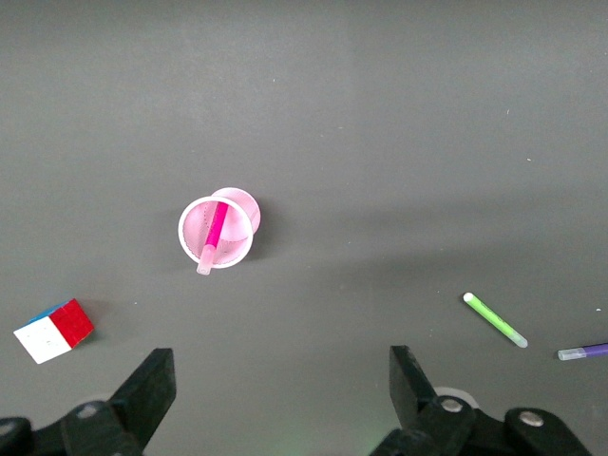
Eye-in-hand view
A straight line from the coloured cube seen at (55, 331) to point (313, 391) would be 15.9 inches long.
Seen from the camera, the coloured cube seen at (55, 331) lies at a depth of 20.6 inches.
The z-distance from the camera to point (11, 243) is 21.7 inches.
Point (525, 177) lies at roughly 20.4 inches from the camera.
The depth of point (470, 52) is 18.7 inches.
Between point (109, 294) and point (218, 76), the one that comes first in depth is point (218, 76).
